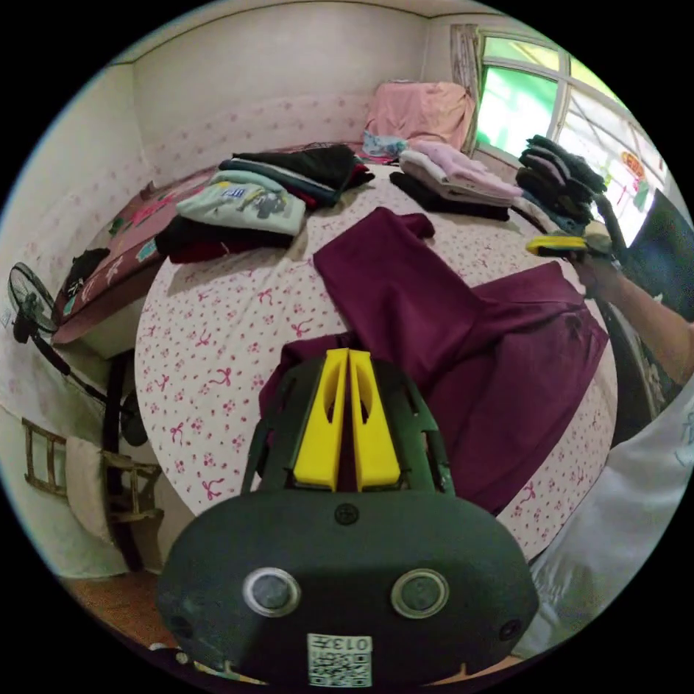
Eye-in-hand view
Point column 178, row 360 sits 11 inches from the camera.
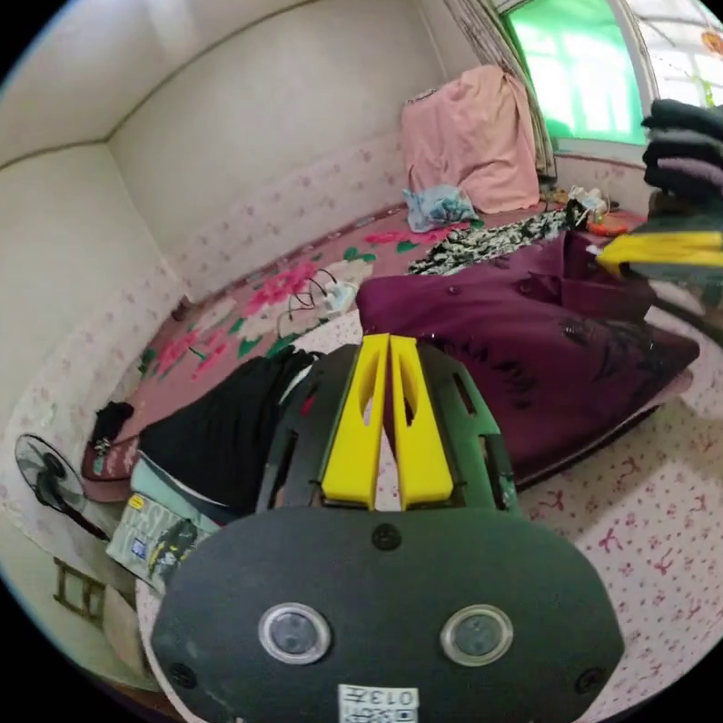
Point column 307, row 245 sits 84 inches from the camera.
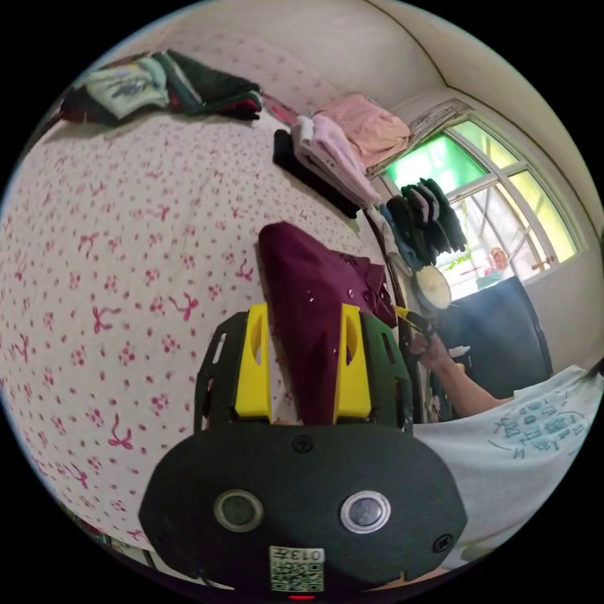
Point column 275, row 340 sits 9 inches from the camera.
